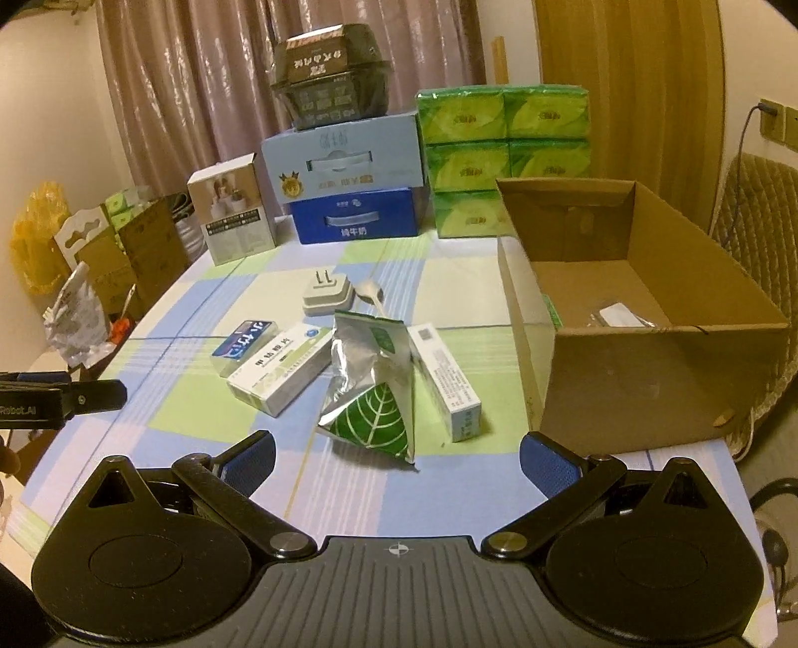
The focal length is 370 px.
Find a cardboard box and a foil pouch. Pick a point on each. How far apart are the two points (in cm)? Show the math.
Cardboard box: pixel (594, 243), depth: about 47.3 cm
Foil pouch: pixel (367, 408), depth: about 29.6 cm
Difference across the image: about 36.5 cm
Depth difference = 47.3 - 29.6 = 17.7 cm
Straight-line distance = sqrt(difference across the image^2 + depth difference^2) = sqrt(36.5^2 + 17.7^2) = 40.6 cm
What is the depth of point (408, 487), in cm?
27.6
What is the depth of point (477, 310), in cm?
44.3
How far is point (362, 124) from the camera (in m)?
0.513
